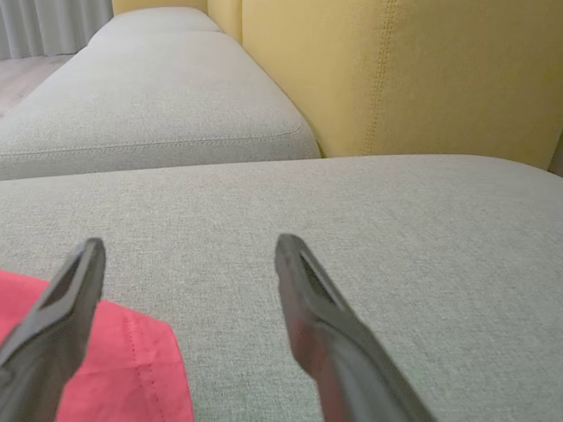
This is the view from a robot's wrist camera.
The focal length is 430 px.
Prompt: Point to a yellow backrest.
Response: x=407, y=26

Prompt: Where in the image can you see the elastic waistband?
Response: I can't answer that: there isn't an elastic waistband in the photo.

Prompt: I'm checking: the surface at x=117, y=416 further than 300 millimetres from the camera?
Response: No.

